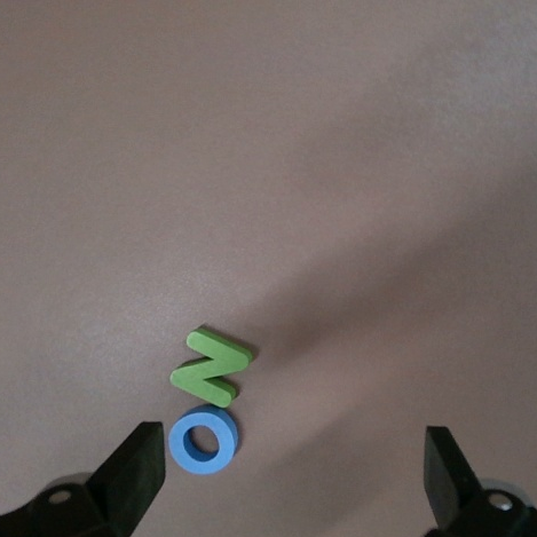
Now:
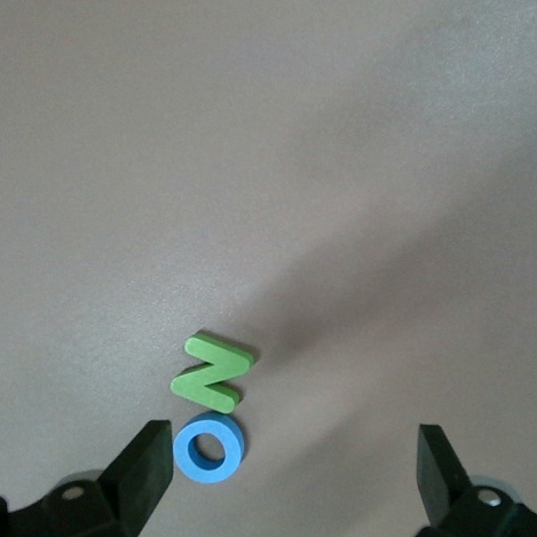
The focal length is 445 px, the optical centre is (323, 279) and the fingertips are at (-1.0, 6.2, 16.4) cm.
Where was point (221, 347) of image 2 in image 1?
[222, 343]
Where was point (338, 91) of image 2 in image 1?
[350, 103]
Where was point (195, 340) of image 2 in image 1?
[196, 335]
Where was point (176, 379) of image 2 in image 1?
[176, 371]
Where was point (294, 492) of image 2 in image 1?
[283, 488]
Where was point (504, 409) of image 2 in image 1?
[493, 416]
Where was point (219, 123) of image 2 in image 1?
[233, 126]
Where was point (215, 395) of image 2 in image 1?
[213, 389]
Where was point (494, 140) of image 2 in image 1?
[496, 159]
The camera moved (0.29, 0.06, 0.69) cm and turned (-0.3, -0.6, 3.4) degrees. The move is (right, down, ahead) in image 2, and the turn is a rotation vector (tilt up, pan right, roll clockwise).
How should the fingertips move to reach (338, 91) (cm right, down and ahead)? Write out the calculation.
Match in image 1: (350, 103)
Lens distortion: small
With the camera's turn undone = (350, 103) rotated by (0.3, 0.6, -3.4) degrees = (344, 99)
Disparity in y = 99 - 91 = 8 px, too small to triangulate
Depth by eye: about 19.4 cm
Right of the camera = (x - centre x) * depth / focal length = (338 - 323) * 19.4 / 445 = 0.7 cm
Down from the camera = (y - centre y) * depth / focal length = (91 - 279) * 19.4 / 445 = -8.2 cm
From the fingertips = (right, down, depth) - fingertips = (0.7, -8.2, 19.4) - (-1.0, 6.2, 16.4) = (1.7, -14.4, 3.0) cm
Between the fingers? no
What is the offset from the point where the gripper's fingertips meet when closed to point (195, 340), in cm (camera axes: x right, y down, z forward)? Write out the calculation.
Match in image 1: (196, 335)
Lens distortion: small
With the camera's turn undone = (196, 335) rotated by (0.3, 0.6, -3.4) degrees = (205, 340)
Disparity in x = 205 - 195 = 10 px
Pixels from centre = 205 - 323 = -118 px
Depth = (focal length * move right - pixels from centre * move ahead) / disparity = (445 * 0.29 - (-118) * 0.69) / 10 = (129.05 - (-81.42)) / 10 = 210.47 / 10 = 21.0 cm
Right of the camera = (x - centre x) * depth / focal length = (195 - 323) * 21.0 / 445 = -6.0 cm
Down from the camera = (y - centre y) * depth / focal length = (340 - 279) * 21.0 / 445 = 2.9 cm
From the fingertips = (right, down, depth) - fingertips = (-6.0, 2.9, 21.0) - (-1.0, 6.2, 16.4) = (-5.0, -3.3, 4.6) cm
Between the fingers? no
